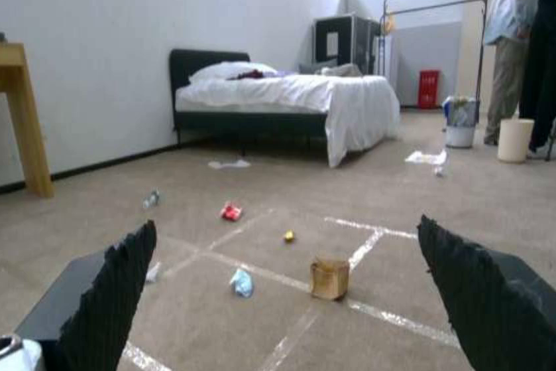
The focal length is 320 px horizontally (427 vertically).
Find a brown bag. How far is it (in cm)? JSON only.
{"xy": [329, 273], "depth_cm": 111.9}
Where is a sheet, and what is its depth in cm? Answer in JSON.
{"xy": [360, 105], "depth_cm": 288.4}
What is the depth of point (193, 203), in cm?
207.7
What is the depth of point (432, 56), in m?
6.055
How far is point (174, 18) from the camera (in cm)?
358.0
